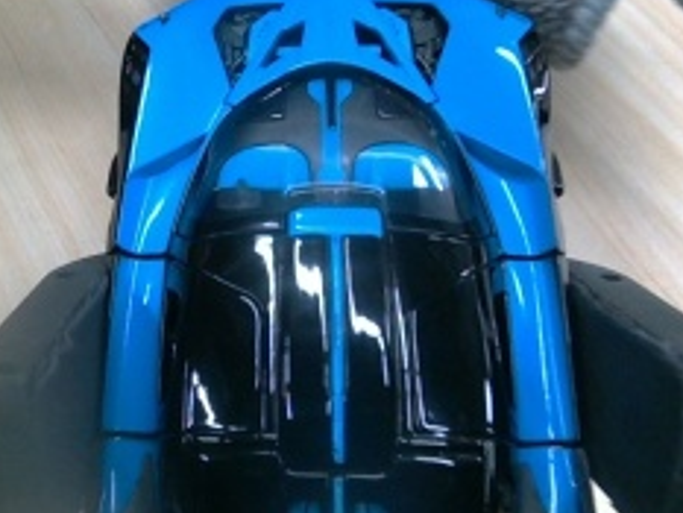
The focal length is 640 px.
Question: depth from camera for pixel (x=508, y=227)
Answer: About 8.0 centimetres

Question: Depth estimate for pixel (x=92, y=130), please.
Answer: About 16.7 centimetres

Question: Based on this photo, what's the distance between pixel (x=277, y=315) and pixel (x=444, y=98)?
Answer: About 3.6 centimetres

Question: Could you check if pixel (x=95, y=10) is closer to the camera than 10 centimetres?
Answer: Nope

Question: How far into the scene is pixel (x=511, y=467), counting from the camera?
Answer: About 7.4 centimetres

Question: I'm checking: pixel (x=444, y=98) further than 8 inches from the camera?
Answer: Nope

